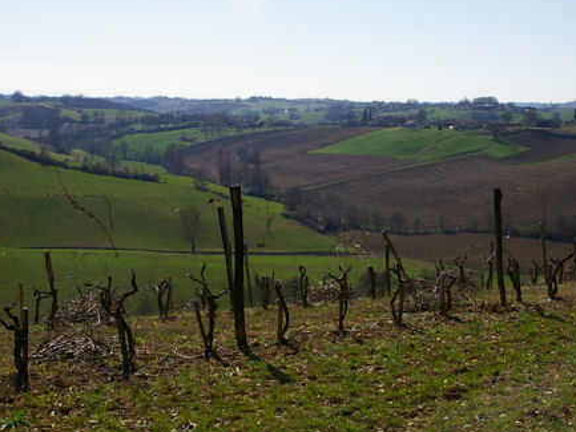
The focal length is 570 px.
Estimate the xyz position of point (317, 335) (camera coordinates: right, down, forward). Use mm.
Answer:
(919, 3715, 17746)

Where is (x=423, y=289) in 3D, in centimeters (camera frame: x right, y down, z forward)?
(614, 331, 2552)

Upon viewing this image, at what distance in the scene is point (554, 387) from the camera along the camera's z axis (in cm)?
1204

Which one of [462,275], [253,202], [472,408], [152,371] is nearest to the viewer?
[472,408]

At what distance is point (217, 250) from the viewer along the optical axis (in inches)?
3025

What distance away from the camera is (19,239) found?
74.3m

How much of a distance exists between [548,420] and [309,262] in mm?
56301

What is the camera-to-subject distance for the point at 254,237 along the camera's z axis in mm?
75365

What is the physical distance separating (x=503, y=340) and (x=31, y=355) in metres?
12.8

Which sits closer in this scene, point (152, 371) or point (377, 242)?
point (152, 371)

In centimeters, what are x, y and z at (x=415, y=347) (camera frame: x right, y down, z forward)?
(358, 369, 1586)

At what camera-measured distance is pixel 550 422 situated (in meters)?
10.1

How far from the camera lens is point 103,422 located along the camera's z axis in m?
11.3

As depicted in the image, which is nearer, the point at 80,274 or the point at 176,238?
the point at 80,274

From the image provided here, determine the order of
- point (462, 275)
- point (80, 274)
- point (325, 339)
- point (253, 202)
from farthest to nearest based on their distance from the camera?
point (253, 202) > point (80, 274) > point (462, 275) > point (325, 339)

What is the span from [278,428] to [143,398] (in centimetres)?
332

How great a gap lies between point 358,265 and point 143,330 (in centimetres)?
3743

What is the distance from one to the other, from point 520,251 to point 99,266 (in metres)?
48.1

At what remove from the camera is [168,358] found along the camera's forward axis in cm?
1551

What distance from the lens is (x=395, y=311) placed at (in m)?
20.0

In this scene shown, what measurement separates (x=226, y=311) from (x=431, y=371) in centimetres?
1254

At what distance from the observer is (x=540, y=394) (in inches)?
460

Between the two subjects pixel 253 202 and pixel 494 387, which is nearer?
pixel 494 387
